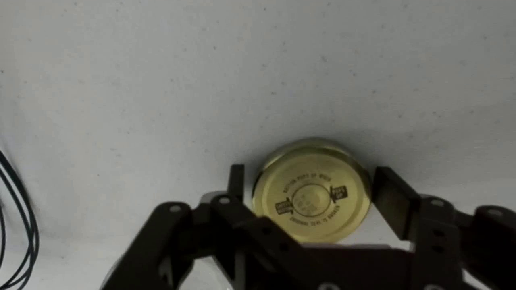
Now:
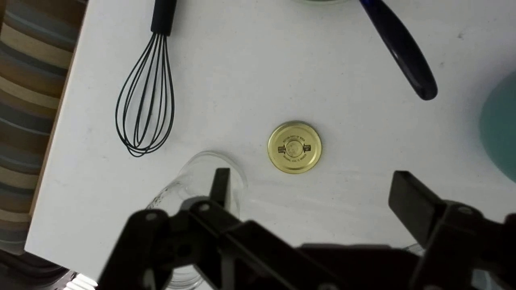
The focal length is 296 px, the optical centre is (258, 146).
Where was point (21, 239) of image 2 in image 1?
out of view
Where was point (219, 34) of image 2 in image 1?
out of view
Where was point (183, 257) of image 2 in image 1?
on the gripper
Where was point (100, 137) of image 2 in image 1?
out of view
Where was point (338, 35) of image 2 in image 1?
out of view
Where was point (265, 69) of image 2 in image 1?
[194, 44]
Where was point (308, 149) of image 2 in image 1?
[343, 194]
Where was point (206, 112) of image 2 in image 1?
[106, 173]
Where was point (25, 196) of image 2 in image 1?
out of view
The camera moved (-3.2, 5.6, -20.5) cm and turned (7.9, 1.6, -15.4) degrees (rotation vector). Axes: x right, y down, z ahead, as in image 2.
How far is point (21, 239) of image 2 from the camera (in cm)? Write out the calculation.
Match in image 1: out of view, so can't triangulate
Estimated depth ≈ 50.7 cm
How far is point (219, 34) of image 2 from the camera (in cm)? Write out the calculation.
Match in image 1: out of view, so can't triangulate
Estimated depth ≈ 34.7 cm
